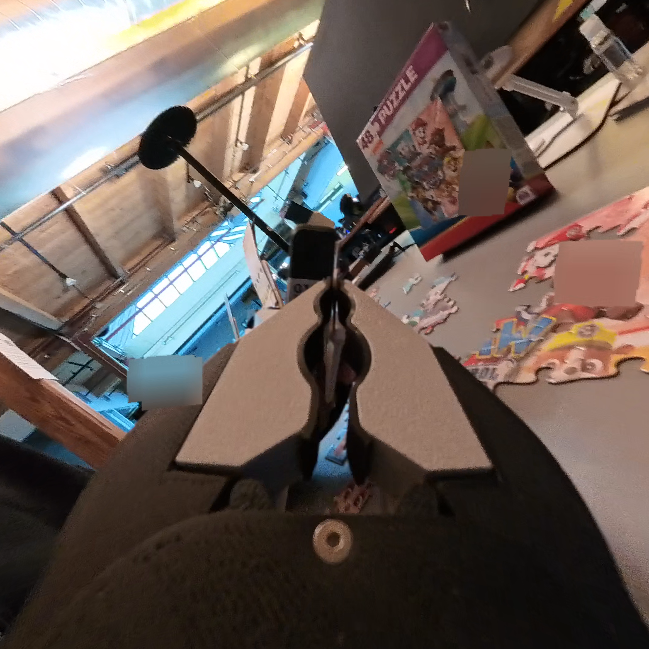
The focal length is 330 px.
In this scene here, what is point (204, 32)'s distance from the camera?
2577 mm

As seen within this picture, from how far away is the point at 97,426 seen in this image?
1706mm

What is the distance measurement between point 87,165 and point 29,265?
275.3 cm

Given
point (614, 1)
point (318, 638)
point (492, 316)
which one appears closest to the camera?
point (318, 638)

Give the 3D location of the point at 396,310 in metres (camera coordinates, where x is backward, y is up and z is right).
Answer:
(-0.495, 0.023, 0.110)

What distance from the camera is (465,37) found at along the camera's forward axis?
14.13 inches

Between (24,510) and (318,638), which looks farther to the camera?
(24,510)

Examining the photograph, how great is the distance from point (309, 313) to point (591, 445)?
0.441 ft

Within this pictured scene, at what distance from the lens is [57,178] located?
2.139 metres

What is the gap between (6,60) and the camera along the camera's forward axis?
65.25 inches

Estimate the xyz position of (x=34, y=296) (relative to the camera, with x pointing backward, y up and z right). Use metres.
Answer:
(-4.674, 0.397, -3.918)

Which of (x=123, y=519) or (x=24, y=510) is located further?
(x=24, y=510)

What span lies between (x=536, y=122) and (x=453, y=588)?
2380 mm

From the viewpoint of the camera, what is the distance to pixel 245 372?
0.284 feet

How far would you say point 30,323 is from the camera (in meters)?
4.676

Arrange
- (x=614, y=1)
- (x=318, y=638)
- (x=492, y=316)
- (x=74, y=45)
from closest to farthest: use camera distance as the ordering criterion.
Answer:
(x=318, y=638), (x=492, y=316), (x=614, y=1), (x=74, y=45)

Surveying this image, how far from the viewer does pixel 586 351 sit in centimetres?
17.2

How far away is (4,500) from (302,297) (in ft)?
1.095

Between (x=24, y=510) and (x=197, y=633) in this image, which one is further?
(x=24, y=510)

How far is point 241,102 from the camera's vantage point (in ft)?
15.553

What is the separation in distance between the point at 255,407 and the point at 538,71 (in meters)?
2.069

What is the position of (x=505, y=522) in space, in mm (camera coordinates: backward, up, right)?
(-56, -33, 31)

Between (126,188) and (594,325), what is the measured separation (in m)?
5.246
